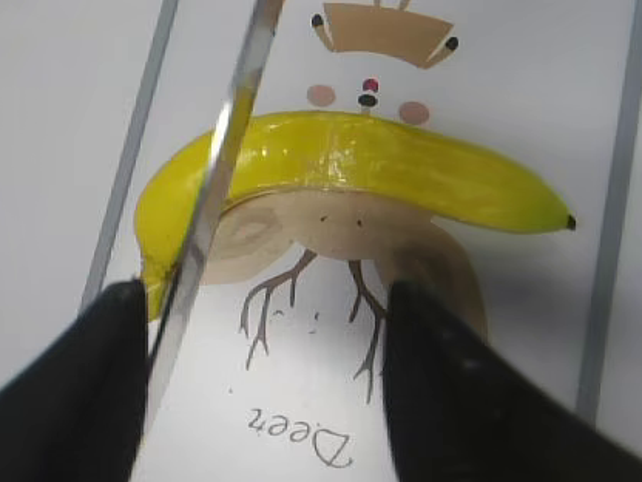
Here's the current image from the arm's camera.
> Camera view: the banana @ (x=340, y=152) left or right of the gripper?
right
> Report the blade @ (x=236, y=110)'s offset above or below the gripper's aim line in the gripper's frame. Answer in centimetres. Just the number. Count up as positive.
-3.9
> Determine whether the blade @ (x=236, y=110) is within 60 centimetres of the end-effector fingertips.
Yes
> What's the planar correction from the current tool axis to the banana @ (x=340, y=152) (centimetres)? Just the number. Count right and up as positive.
[3.5, -4.2]
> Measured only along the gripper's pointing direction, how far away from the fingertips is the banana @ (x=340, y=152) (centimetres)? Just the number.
18.8
